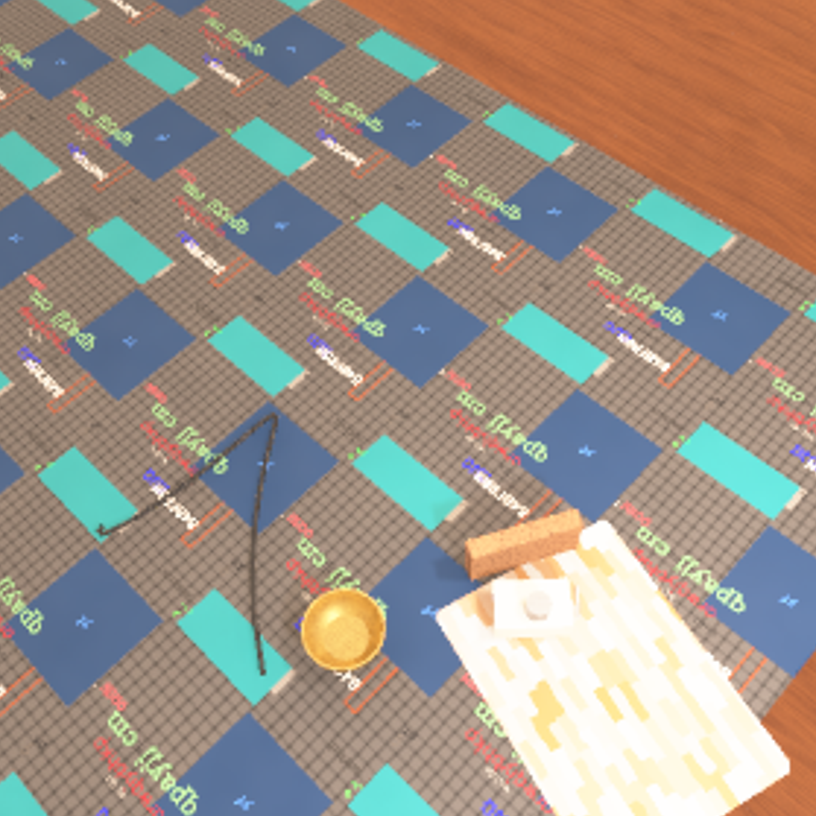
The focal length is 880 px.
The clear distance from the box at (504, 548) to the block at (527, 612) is 1.8 centimeters.
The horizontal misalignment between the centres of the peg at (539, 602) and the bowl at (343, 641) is 19.5 centimeters.
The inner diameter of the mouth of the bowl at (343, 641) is 7.9 centimeters.
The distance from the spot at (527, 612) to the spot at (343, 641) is 19.0 centimeters.
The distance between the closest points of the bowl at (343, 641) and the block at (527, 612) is 10.9 centimeters.
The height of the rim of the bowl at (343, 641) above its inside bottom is 2.9 centimeters.
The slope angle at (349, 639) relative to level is 1 degree.
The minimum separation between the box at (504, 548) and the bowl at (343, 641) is 10.1 centimeters.
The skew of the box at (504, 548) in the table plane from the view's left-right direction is 17 degrees.
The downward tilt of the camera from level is 58 degrees.
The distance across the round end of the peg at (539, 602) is 2.5 centimeters.
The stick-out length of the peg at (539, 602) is 2.1 centimeters.
